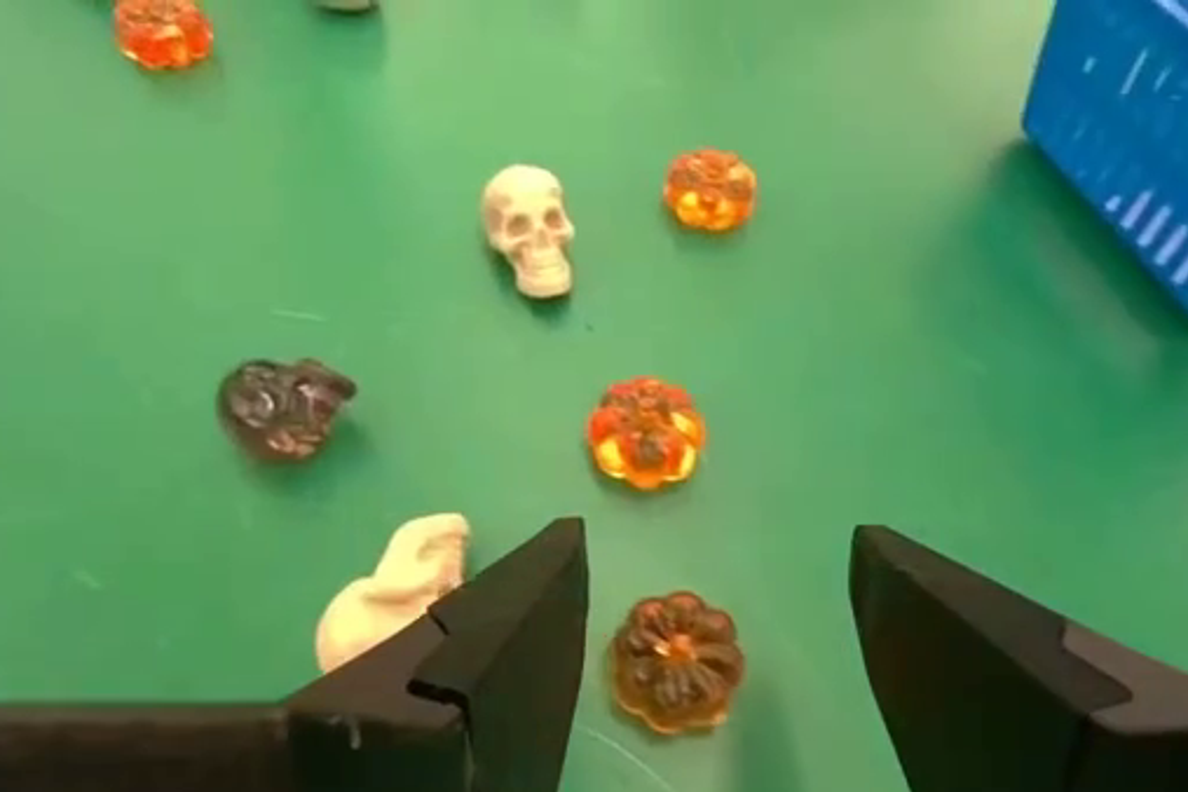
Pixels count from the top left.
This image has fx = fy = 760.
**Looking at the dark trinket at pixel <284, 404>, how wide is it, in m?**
0.021 m

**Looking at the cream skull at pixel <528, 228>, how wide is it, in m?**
0.019 m

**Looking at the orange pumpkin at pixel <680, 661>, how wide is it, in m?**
0.022 m

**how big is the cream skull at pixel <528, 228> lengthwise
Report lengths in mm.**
33 mm

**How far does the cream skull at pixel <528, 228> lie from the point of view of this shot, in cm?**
17.4 cm

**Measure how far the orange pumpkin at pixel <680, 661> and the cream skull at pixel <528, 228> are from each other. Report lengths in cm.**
10.3 cm

